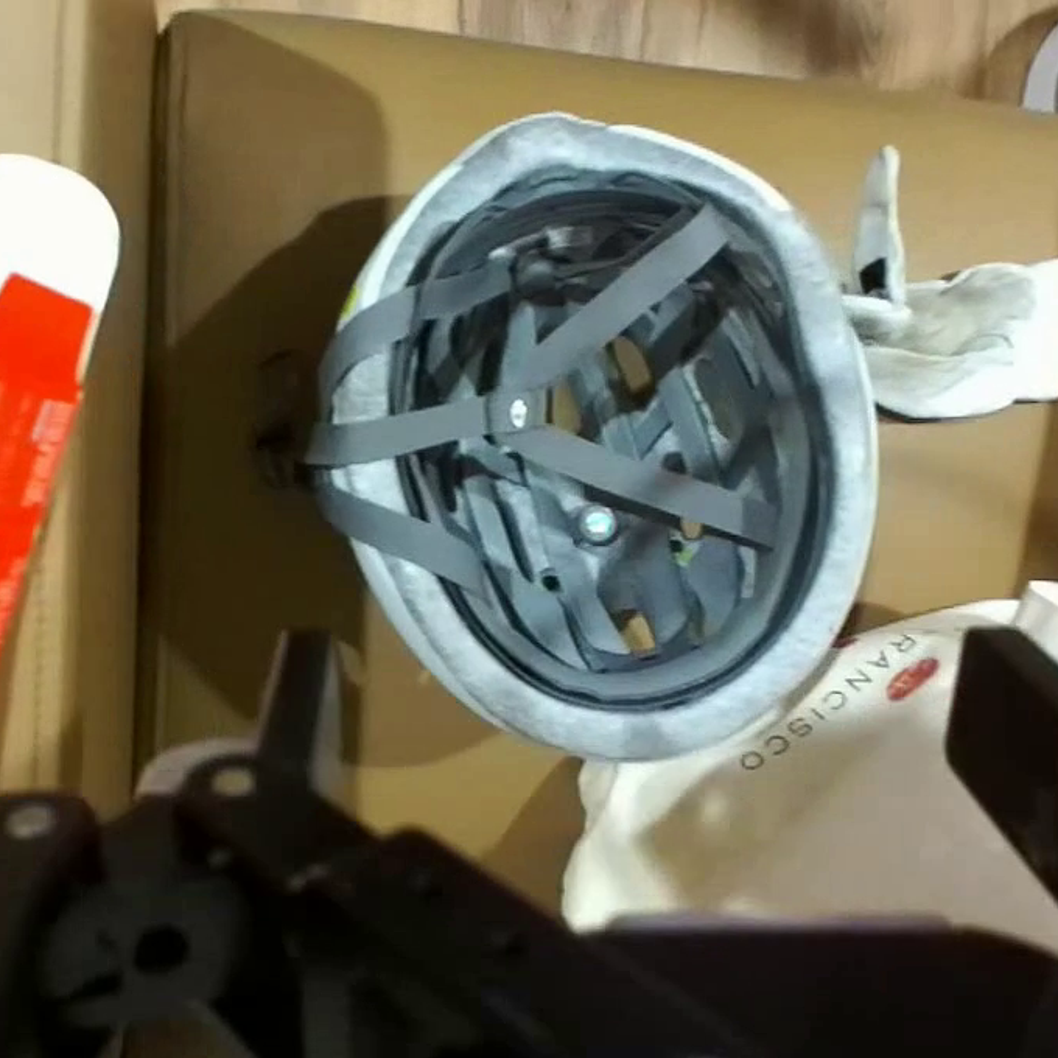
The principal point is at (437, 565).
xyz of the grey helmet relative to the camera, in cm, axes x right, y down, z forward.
8.4, -0.9, 50.8

